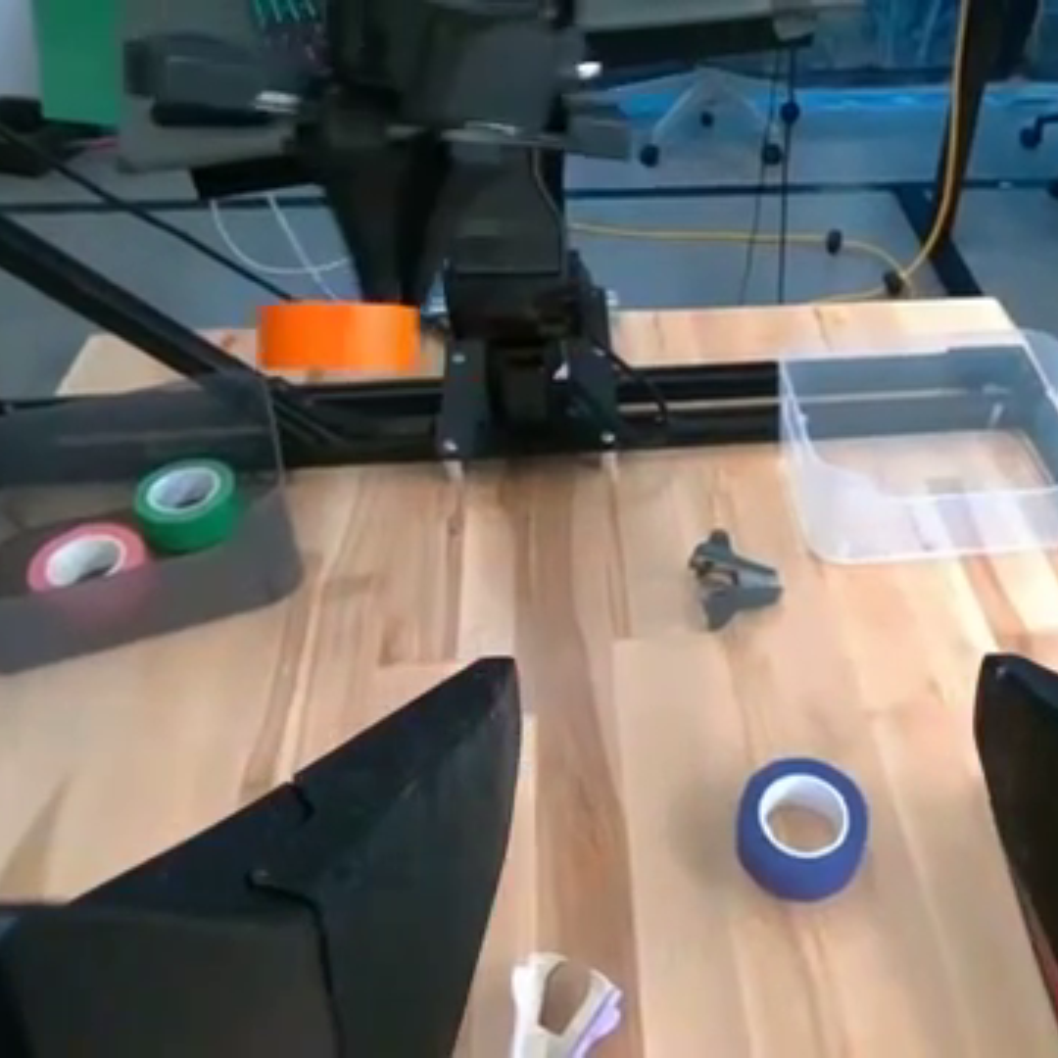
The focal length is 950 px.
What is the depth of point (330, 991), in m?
0.06
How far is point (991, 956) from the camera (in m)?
0.42
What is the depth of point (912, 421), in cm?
70.3
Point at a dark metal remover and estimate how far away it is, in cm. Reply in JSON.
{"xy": [727, 577], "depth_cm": 57.1}
